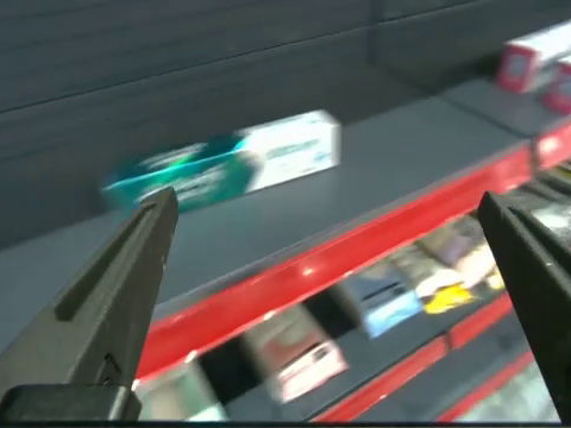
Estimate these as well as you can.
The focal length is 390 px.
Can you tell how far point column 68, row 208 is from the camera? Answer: 42.6 cm
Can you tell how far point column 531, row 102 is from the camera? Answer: 50.3 cm
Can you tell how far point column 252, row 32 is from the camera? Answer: 55.0 cm
